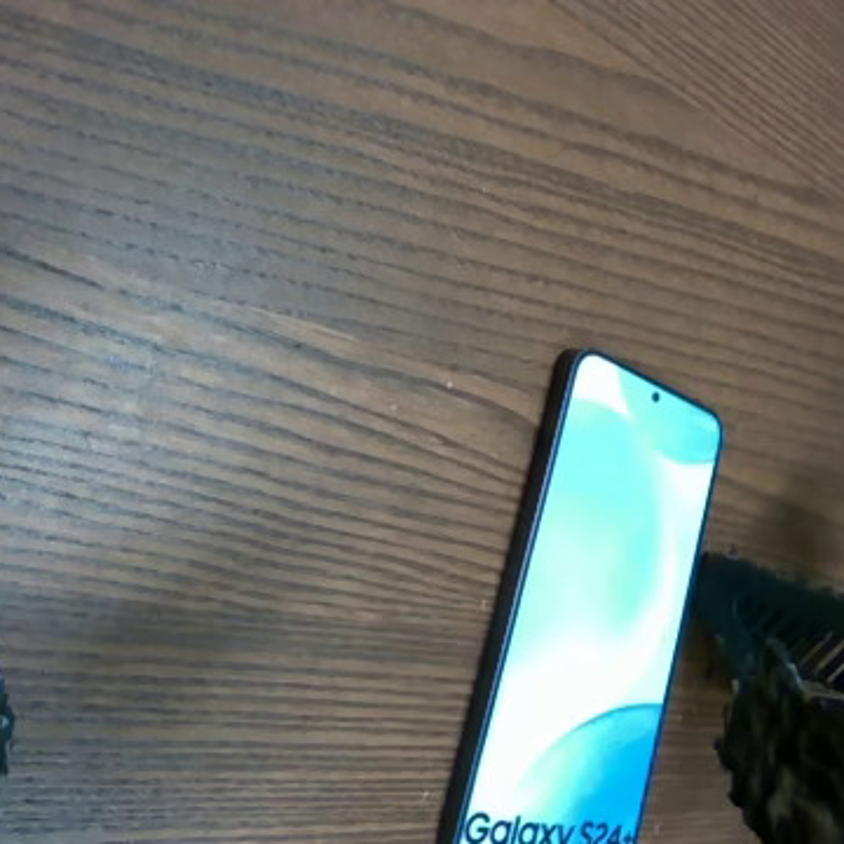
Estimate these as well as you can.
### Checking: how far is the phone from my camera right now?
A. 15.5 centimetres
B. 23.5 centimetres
B.

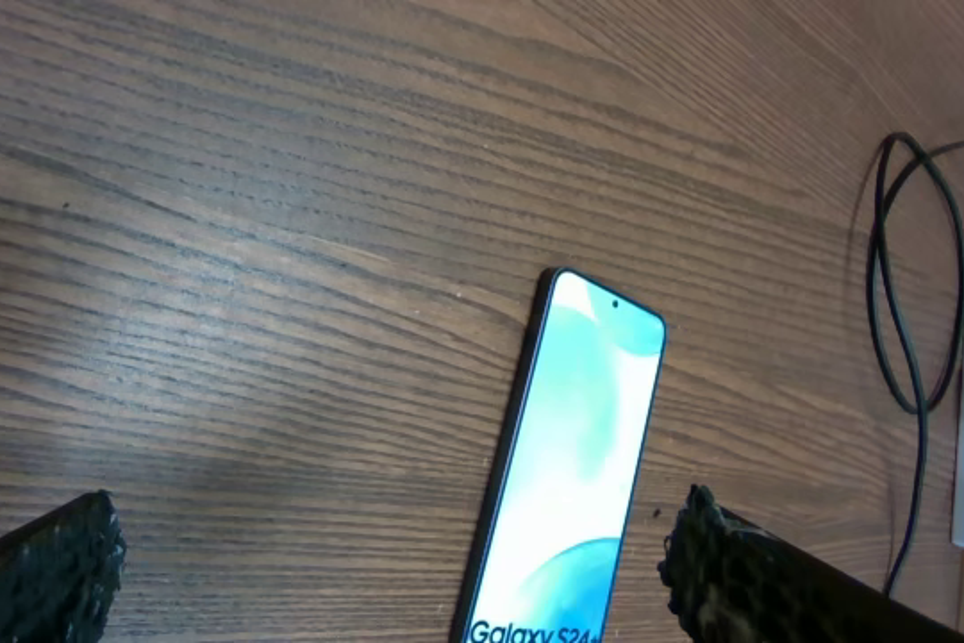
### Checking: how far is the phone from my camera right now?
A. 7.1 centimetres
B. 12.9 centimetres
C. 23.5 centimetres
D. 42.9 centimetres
C.

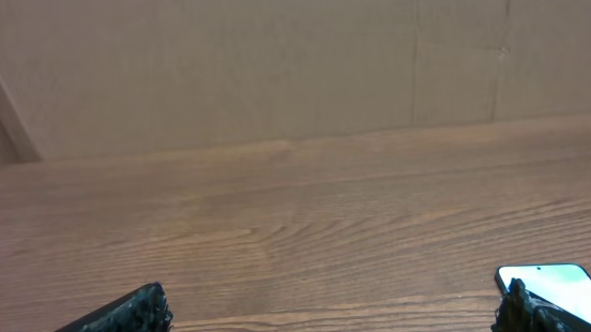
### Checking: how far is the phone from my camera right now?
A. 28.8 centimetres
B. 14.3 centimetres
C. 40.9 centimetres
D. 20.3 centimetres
A.

